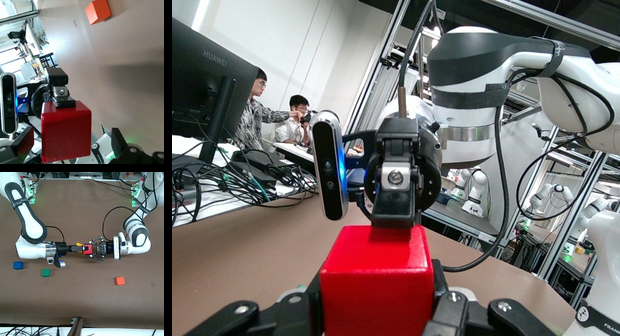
Q1. Depth-wise, which is further back, point (302, 174) or the red block at (376, 280)?
a: point (302, 174) b: the red block at (376, 280)
A1. a

Q2. Find the depth of point (449, 102).
a: 19.5 cm b: 118.8 cm c: 65.0 cm d: 35.6 cm
A2. d

Q3. What distance separates point (477, 63) from the camera?
a: 53.1 cm b: 33.2 cm c: 20.7 cm d: 12.9 cm
A3. b

Q4. How far from the camera would you say point (591, 37) is?
a: 588.8 cm b: 134.9 cm c: 281.8 cm
A4. b

Q5. Is the camera closer to point (332, 120) than to point (576, 83)?
a: Yes b: No
A5. a

Q6. Please report the distance between the lens and point (580, 51).
a: 77.5 cm b: 41.0 cm
A6. b

